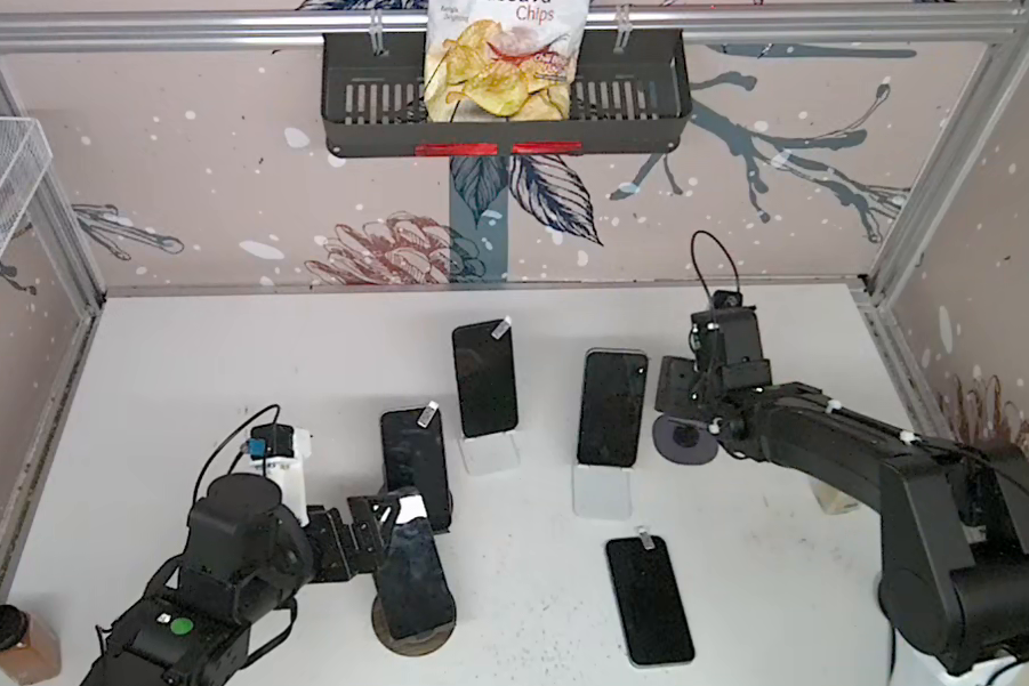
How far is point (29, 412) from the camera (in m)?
1.141
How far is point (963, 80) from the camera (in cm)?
102.1
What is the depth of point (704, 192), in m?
1.168
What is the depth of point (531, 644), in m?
0.891
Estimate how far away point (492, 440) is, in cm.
102.3
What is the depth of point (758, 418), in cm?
73.1
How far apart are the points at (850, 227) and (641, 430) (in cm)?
51.9
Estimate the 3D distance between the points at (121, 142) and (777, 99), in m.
0.849
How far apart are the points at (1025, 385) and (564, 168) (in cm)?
61.6
